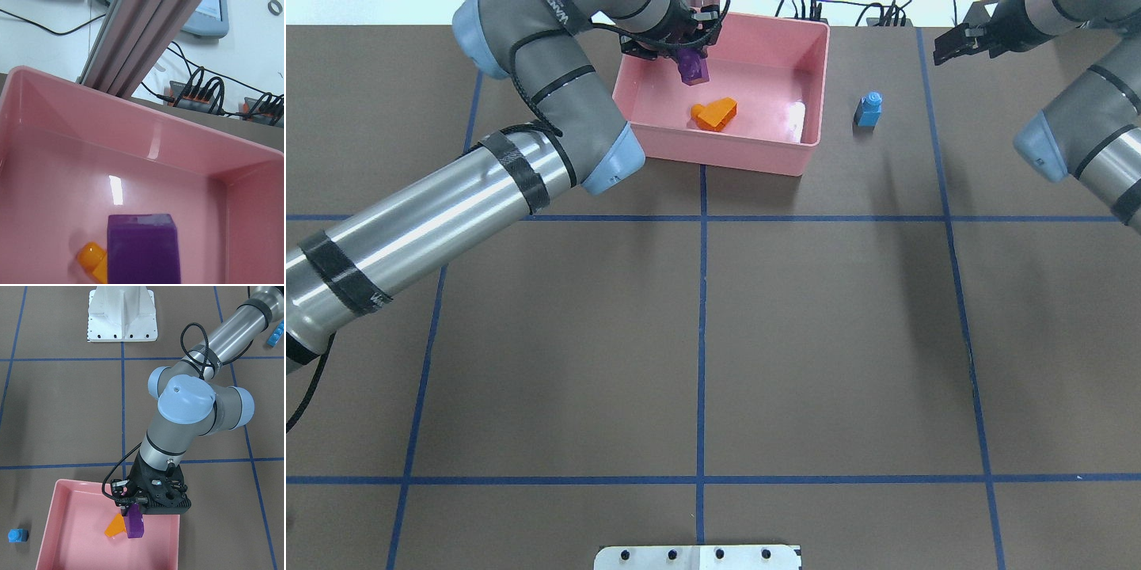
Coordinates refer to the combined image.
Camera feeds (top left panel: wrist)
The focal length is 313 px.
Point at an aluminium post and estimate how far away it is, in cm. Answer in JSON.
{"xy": [127, 46], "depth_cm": 29.9}
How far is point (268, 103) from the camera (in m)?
0.618
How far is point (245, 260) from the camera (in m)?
0.384
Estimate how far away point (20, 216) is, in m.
0.340
